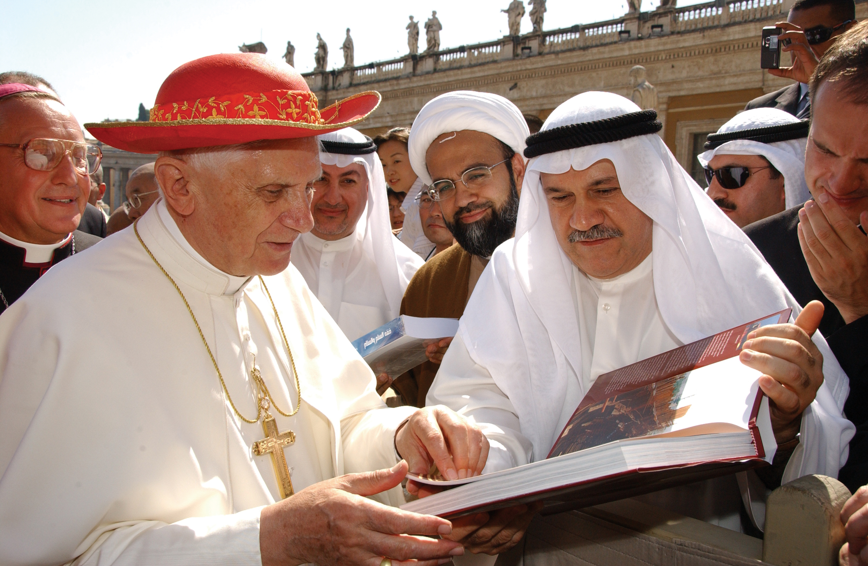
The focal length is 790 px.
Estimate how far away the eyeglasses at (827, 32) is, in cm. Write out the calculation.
Edge pixels: (803, 32), (853, 20)
True span ≈ 12.1 cm
Apparent span = √((853 - 803)² + (32 - 20)²) = 51 px
Depth = focal length · true span / apparent span = 790 · 12.1 / 51 = 187.4 cm
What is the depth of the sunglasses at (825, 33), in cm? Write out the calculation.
Edge pixels: (803, 31), (853, 20)
True span ≈ 12.2 cm
Apparent span = √((853 - 803)² + (31 - 20)²) = 51 px
Depth = focal length · true span / apparent span = 790 · 12.2 / 51 = 189.0 cm
